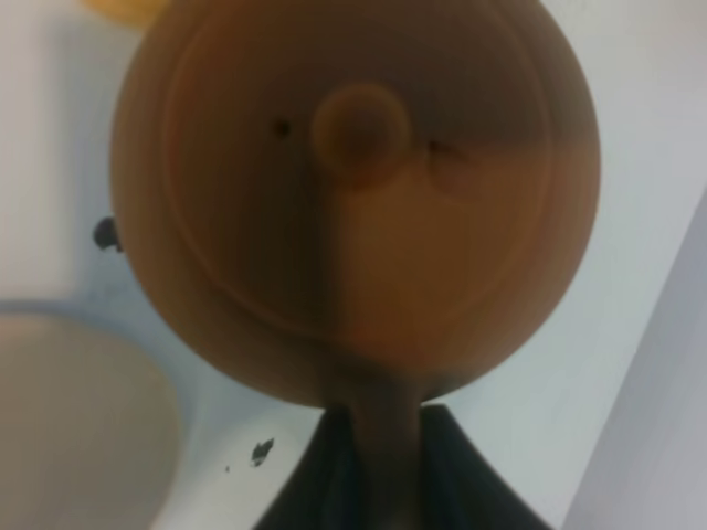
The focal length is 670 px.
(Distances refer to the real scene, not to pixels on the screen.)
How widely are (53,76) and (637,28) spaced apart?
23.5 centimetres

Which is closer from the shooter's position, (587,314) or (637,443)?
(587,314)

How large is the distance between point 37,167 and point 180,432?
0.331ft

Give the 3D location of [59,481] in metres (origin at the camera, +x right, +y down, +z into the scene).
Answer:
(-0.089, 0.064, 0.203)

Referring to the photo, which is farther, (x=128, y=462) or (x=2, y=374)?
(x=128, y=462)

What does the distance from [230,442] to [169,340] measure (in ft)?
0.17

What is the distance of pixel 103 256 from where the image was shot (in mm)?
188

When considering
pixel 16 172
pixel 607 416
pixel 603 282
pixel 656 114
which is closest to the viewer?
pixel 16 172

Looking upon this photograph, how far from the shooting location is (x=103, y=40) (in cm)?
16.6

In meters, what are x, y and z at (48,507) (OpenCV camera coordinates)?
(-0.092, 0.072, 0.204)

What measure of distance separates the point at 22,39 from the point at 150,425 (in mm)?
120

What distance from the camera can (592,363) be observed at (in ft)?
1.27

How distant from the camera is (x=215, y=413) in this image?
0.23 m

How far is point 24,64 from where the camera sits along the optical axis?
0.16 m

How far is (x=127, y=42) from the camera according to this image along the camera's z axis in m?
0.17

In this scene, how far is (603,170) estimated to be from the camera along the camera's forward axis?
1.035 ft

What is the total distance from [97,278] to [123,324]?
17 millimetres

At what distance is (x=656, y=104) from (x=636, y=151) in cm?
2.3

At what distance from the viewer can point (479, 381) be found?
1.073 feet

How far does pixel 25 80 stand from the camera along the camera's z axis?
15.9cm

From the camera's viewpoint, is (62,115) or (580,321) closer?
(62,115)

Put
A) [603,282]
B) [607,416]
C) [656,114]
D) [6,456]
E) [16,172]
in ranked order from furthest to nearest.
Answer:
[607,416]
[603,282]
[656,114]
[6,456]
[16,172]

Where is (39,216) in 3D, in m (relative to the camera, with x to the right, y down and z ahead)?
(-0.081, -0.013, 0.174)
